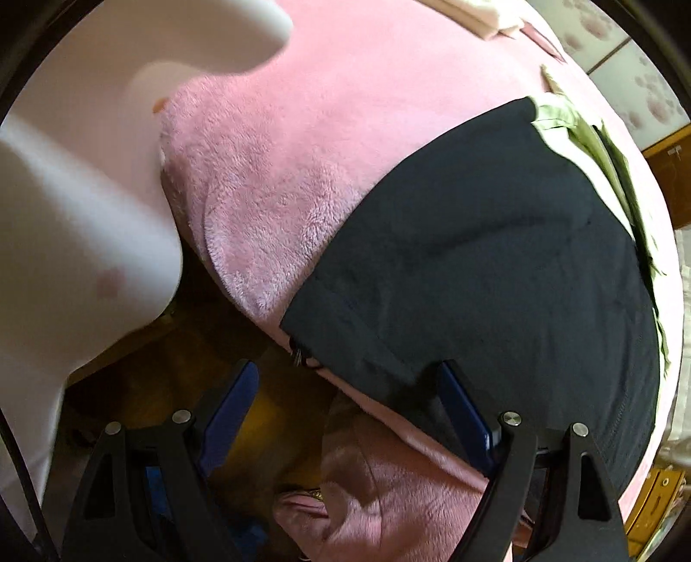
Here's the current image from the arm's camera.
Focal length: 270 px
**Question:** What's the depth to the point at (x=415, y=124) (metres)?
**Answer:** 0.120

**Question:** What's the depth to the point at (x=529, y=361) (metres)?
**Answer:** 0.109

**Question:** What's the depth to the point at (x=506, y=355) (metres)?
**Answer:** 0.110

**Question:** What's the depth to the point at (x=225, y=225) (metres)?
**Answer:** 0.115

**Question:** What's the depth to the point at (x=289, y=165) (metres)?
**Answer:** 0.111

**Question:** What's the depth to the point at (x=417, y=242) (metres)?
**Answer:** 0.112

